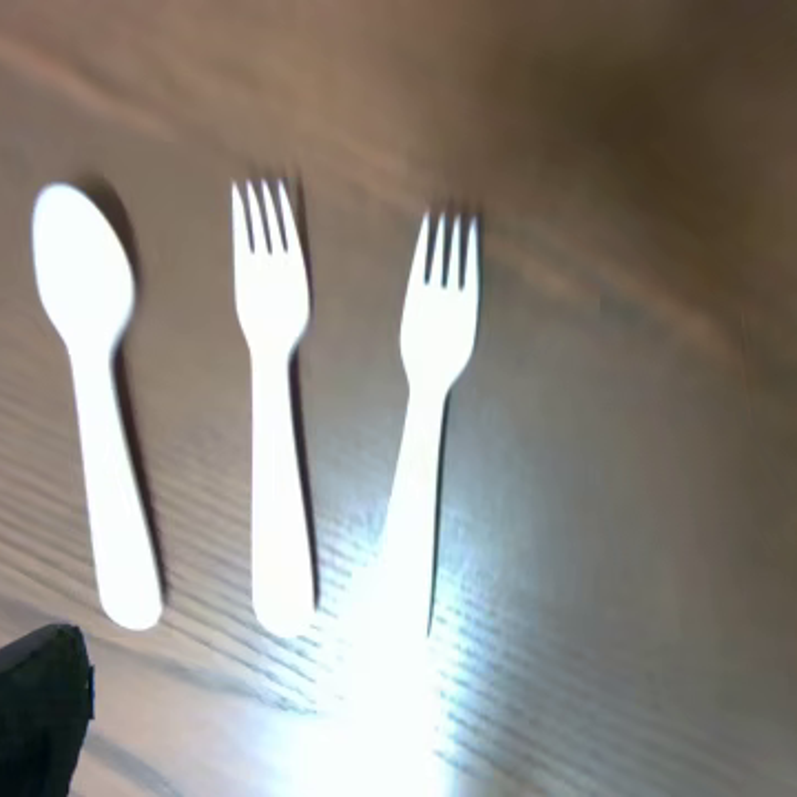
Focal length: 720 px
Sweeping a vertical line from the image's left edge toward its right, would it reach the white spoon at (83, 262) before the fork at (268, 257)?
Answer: yes
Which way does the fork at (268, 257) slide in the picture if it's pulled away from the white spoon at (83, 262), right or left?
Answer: right
